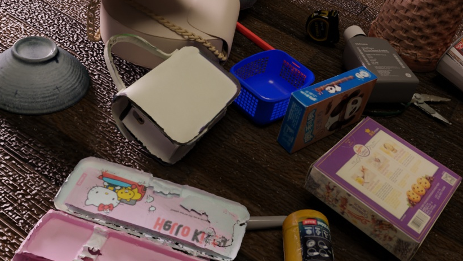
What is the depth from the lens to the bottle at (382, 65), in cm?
87.3
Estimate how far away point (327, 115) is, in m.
0.71
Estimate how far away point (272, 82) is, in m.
0.73
